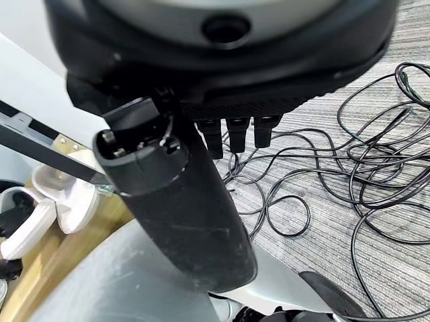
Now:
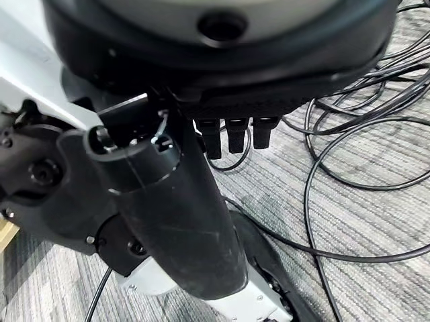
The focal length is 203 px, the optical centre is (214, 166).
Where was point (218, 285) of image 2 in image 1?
on the gripper
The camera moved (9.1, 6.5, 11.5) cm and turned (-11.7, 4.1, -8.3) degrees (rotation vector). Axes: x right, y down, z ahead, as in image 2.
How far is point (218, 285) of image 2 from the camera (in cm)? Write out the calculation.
Same point in image 1: it moves with the camera, so can't triangulate
Estimated depth ≈ 11.0 cm
